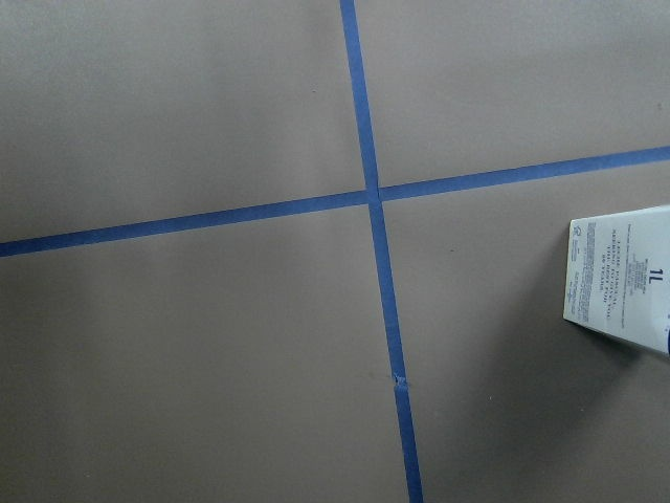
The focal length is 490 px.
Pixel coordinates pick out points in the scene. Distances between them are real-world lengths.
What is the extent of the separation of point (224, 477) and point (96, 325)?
0.472ft

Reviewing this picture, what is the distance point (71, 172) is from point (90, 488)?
0.232 m

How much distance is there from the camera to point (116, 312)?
351mm

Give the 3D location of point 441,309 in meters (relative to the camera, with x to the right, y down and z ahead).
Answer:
(0.075, 0.040, 0.345)

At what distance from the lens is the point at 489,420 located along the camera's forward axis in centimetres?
34.7

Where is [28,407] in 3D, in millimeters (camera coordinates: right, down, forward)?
(-224, 113, 355)

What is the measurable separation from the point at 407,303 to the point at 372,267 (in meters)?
0.036

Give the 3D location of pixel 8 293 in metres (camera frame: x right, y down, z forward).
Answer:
(-0.237, 0.029, 0.352)

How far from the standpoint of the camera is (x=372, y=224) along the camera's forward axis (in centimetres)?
34.4

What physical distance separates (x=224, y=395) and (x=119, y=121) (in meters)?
0.210

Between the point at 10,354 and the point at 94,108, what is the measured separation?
18.9 centimetres

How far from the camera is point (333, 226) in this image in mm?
345

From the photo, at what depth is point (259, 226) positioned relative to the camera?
346 millimetres

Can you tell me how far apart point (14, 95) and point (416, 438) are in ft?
1.246

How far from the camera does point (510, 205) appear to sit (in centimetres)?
34.1

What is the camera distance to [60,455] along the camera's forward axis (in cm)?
35.5

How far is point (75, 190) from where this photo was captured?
34.9 cm

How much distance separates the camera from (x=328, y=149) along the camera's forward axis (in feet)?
1.126
